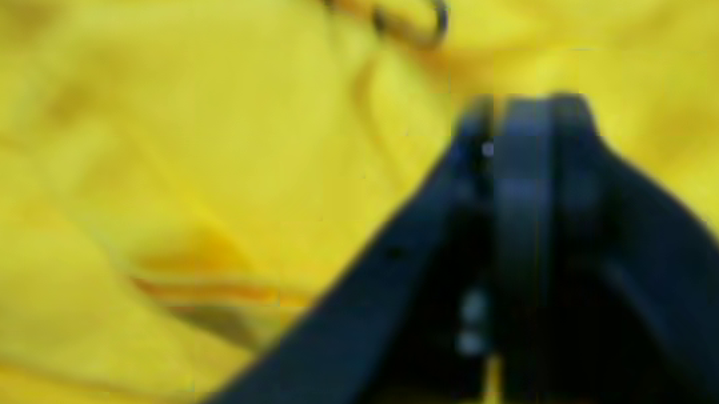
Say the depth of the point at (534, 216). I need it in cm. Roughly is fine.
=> I'd estimate 9 centimetres.
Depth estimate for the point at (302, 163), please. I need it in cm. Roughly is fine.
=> The point at (302, 163) sits about 20 centimetres away.
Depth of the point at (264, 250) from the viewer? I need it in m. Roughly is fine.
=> Its depth is about 0.20 metres.
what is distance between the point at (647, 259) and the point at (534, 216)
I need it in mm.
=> 15 millimetres or so.
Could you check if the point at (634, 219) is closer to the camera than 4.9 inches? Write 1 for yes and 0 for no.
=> 1
